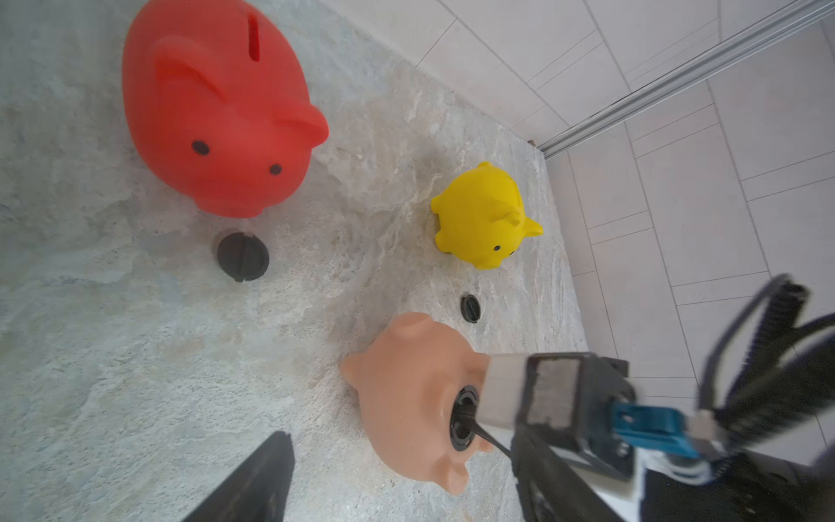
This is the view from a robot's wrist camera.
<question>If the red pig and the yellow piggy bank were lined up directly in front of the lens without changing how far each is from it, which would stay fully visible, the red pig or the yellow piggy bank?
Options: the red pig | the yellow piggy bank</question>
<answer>the red pig</answer>
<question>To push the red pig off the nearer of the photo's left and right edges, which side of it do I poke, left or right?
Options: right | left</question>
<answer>right</answer>
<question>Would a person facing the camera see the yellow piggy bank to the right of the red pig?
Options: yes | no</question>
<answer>no</answer>
